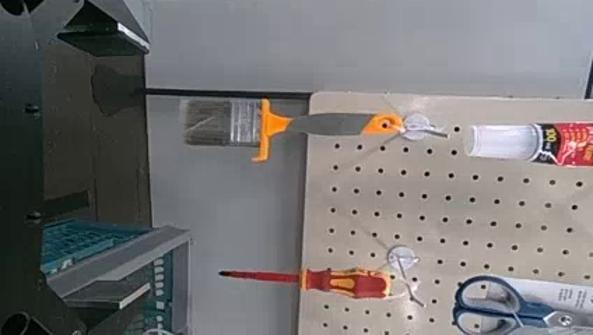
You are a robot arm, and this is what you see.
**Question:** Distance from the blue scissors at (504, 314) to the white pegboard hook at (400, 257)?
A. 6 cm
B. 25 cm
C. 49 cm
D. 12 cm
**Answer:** D.

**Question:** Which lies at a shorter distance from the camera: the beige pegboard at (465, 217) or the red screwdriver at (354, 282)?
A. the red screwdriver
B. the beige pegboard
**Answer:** A.

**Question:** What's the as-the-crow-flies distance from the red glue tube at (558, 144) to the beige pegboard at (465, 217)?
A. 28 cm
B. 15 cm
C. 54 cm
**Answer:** B.

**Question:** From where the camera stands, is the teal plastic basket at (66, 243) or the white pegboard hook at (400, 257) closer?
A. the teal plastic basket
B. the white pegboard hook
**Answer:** A.

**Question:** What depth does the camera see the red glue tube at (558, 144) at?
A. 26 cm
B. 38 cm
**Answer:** A.

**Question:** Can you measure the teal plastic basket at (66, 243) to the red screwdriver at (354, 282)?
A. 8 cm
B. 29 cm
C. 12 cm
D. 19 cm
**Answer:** B.

